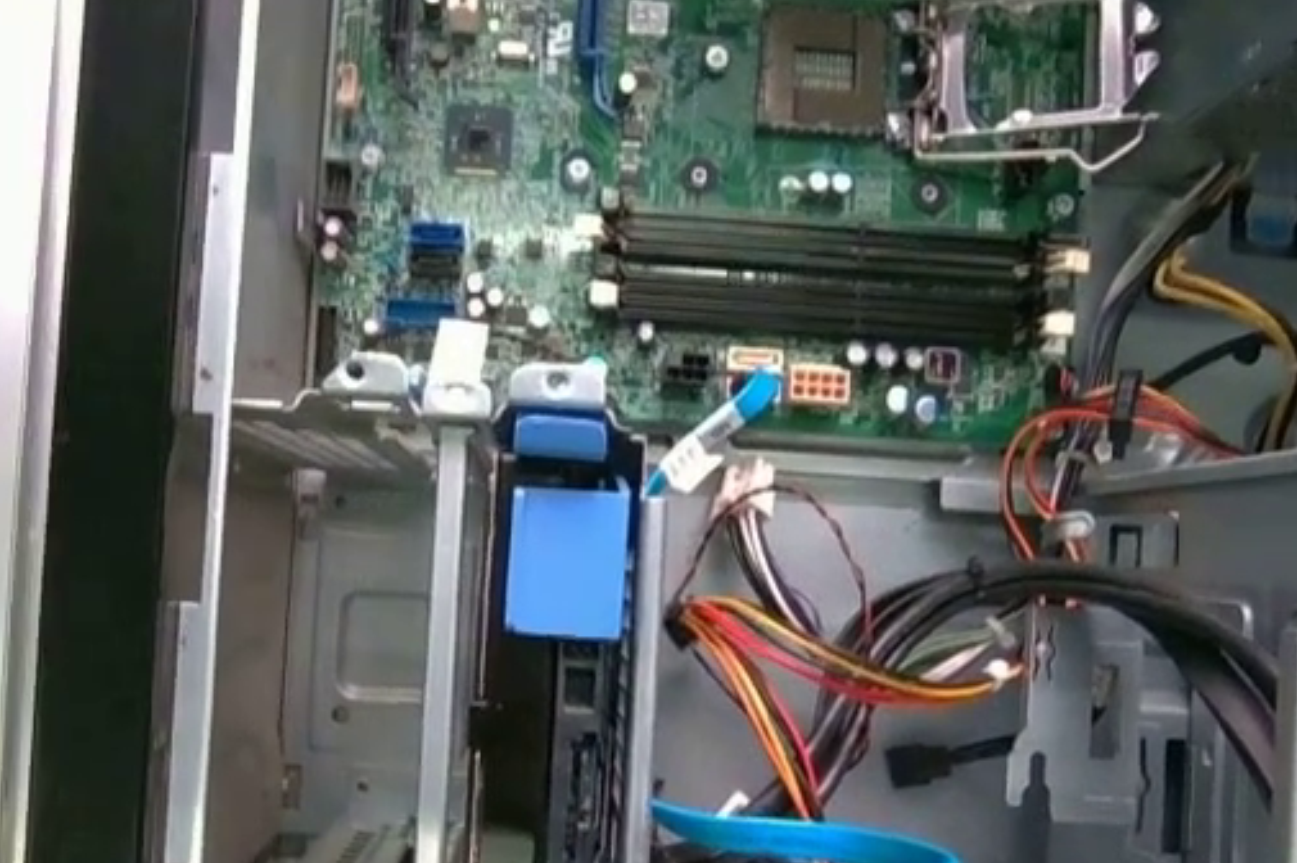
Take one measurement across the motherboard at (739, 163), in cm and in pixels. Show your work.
Physical size ≈ 24.4 cm
Edge pixels: (328, 148), (1080, 177)
Apparent size = sqrt((1080 - 328)^2 + (177 - 148)^2) = 753 px
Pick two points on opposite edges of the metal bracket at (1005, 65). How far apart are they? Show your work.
Physical size ≈ 6.6 cm
Edge pixels: (926, 62), (1152, 73)
Apparent size = sqrt((1152 - 926)^2 + (73 - 62)^2) = 226 px
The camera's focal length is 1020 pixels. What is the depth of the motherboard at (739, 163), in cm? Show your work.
Distance = focal length * physical size / apparent size = 1020 * 24.4 / 753 = 33.1 cm
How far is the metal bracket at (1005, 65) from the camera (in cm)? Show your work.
Distance = focal length * physical size / apparent size = 1020 * 6.6 / 226 = 29.8 cm
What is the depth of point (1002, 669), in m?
0.281
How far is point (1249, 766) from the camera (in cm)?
21.7
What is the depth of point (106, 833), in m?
0.164
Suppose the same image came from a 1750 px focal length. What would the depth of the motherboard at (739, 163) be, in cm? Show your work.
Distance = focal length * physical size / apparent size = 1750 * 24.4 / 753 = 56.7 cm
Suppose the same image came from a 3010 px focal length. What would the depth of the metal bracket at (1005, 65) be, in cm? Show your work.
Distance = focal length * physical size / apparent size = 3010 * 6.6 / 226 = 87.9 cm
